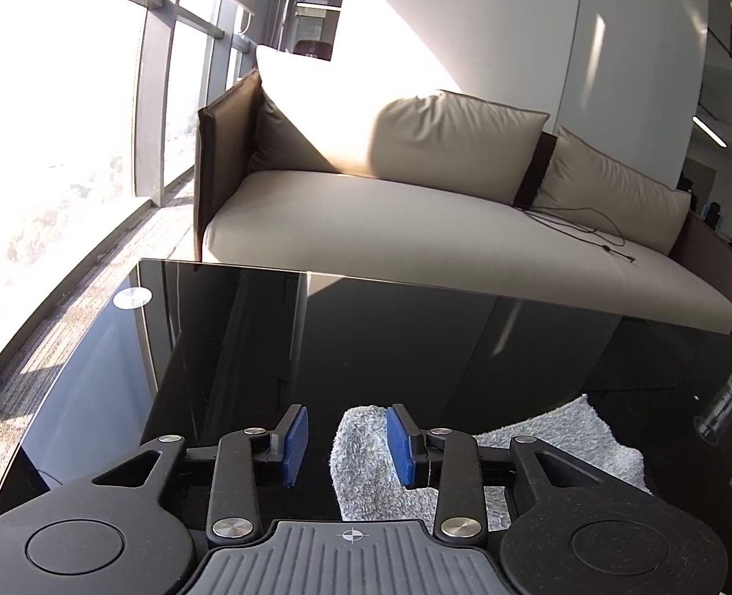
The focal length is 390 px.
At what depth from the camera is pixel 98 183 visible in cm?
129.6

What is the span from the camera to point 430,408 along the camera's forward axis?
277mm

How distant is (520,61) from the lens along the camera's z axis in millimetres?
1267

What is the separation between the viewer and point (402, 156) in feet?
3.489

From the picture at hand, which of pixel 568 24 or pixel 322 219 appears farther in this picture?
pixel 568 24

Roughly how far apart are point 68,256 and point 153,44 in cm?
110.4

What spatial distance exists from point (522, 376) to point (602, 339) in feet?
0.592

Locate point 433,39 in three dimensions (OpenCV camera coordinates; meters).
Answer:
(0.268, -0.989, 1.223)

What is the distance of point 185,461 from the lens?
0.280 feet

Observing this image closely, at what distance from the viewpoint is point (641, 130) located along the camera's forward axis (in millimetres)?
1400

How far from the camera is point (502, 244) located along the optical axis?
0.811 metres

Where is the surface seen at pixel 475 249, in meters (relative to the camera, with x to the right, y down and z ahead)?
(0.230, -0.102, 0.784)

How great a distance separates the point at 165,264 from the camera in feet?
1.245

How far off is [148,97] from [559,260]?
1876 millimetres

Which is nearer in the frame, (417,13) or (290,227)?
(290,227)

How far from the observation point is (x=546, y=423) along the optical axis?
27.5 cm

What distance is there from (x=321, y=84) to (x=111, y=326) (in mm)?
923

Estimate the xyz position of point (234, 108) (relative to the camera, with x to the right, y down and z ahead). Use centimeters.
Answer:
(-26.2, -39.0, 69.0)

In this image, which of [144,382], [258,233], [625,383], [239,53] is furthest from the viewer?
[239,53]

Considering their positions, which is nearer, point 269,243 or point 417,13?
point 269,243

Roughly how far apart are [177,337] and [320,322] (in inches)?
4.95

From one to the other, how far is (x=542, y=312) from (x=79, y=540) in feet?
1.591

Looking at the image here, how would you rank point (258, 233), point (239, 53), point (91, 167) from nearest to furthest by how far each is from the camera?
point (258, 233), point (91, 167), point (239, 53)
